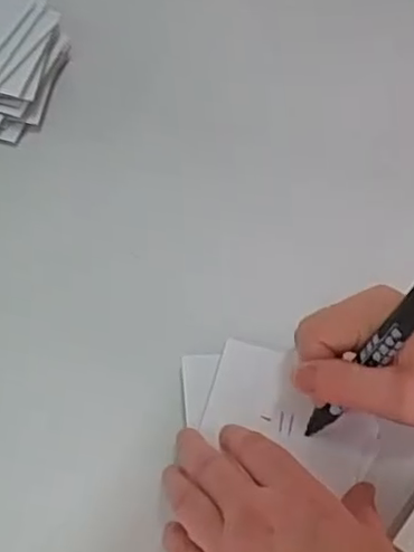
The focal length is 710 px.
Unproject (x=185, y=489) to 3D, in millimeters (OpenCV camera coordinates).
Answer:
(-10, 104, 339)

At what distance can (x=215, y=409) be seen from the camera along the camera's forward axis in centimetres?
40.1

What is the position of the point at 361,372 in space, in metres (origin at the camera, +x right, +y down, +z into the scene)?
(0.076, 0.048, 0.343)

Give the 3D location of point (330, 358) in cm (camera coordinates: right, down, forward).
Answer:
(6.2, 4.1, 35.0)

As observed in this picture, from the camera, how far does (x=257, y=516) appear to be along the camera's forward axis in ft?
1.009

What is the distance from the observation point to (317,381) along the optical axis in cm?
34.8

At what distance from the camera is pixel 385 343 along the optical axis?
0.337 m

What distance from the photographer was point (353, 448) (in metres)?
0.386

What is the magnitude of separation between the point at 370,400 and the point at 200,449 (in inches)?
3.49

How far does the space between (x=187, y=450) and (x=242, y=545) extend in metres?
0.071

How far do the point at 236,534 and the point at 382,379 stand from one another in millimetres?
101

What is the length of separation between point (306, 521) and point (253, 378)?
0.381ft

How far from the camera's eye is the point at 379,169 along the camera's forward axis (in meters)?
0.570

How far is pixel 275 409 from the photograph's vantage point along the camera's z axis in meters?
0.400

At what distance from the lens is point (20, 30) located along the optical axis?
528 millimetres

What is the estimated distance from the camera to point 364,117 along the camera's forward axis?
58.8 centimetres

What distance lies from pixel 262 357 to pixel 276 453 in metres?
0.088
